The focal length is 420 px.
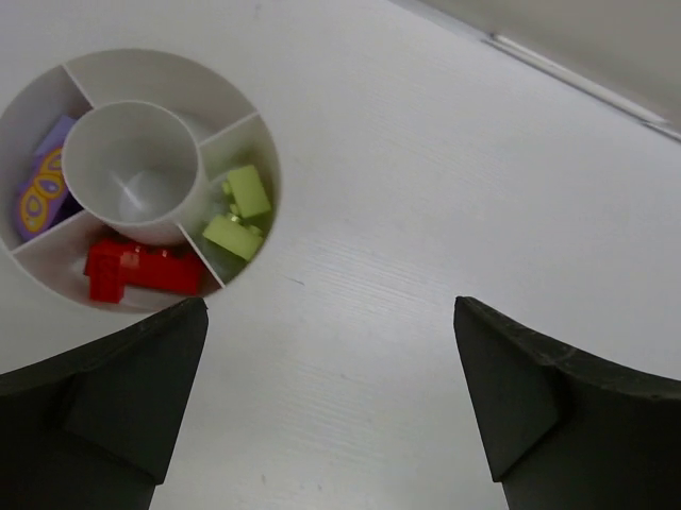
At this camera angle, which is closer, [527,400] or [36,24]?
[527,400]

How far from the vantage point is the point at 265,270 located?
32.4cm

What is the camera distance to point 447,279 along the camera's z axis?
14.23 inches

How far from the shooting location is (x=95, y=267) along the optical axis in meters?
0.228

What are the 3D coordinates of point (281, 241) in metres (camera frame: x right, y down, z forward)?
(-0.049, -0.015, 0.330)

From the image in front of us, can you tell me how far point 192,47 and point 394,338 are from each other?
28.6cm

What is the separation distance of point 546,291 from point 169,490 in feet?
1.153

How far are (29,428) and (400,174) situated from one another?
12.91 inches

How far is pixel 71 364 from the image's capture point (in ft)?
0.284

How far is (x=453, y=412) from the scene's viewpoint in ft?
1.144

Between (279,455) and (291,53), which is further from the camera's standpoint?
(291,53)

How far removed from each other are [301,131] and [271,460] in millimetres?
260

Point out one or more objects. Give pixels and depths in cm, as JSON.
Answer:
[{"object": "white tabletop", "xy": [447, 159], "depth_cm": 37.6}, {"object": "small round white plastic dish", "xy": [161, 74], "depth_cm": 24.3}]

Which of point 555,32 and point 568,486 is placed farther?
point 555,32

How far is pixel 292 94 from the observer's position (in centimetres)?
34.6

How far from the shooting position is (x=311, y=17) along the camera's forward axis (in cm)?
35.9

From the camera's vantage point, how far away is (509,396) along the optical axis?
10.1cm

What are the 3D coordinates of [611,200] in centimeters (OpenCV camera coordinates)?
(27.1, -6.2, 41.8)
